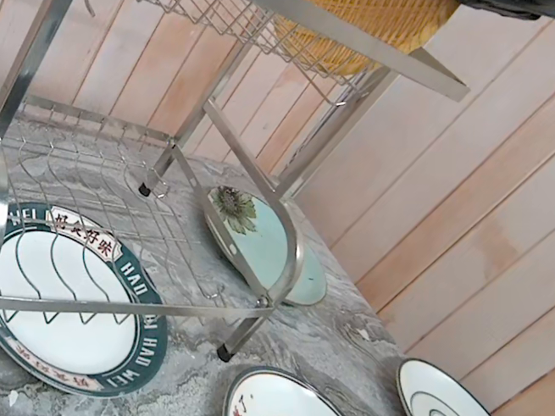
What's the camera depth reading for point 8,271? Roughly is fine. 47 cm
Give me the depth of point 497,345. Roughly is fine. 92 cm
Let me check the distance from point 174,83 to point 8,271. Roughly is fine. 43 cm
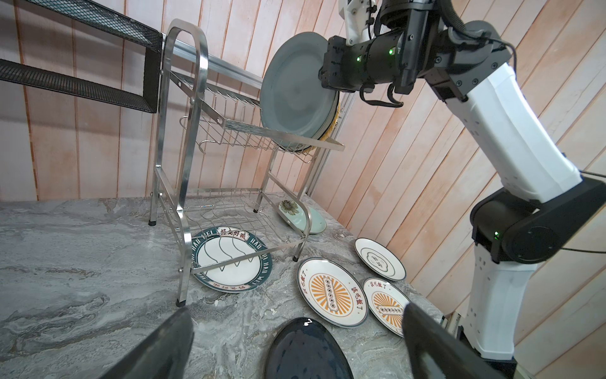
What's the camera depth reading for point 316,49? Roughly is fine. 44 cm
Give me the depth of point 79,53. Roughly is fine. 42 cm
Let me check the distance from point 316,49 to point 70,21. Roughly is fine. 46 cm
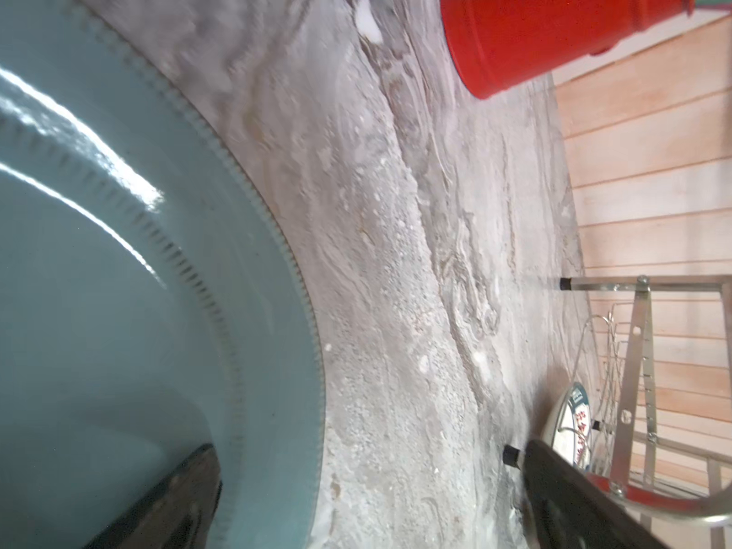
What's the camera depth reading for point 408,92? Roughly is fine. 18 cm
Give me the depth of point 683,53. Roughly is fine. 33 cm
Let me check the distance from point 12,204 to point 408,92. Roughly is fine. 18 cm
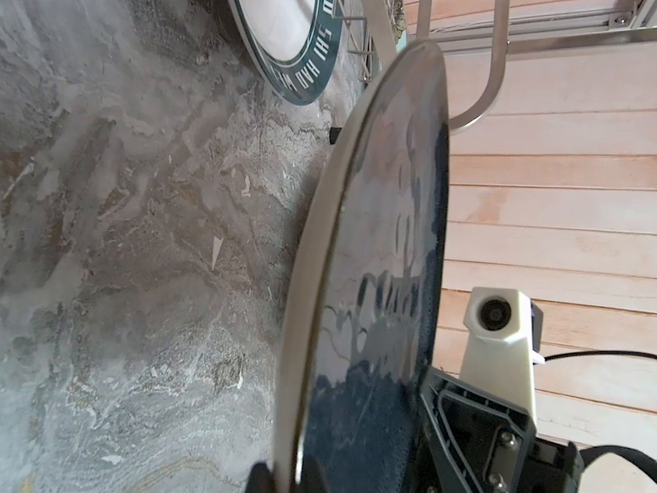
What's the camera depth reading for point 465,267? Roughly is fine. 80 cm
Give me the depth of point 628,181. Roughly is fine. 75 cm
Let me check the distance from point 628,181 to point 465,267. Roughly is fine. 29 cm
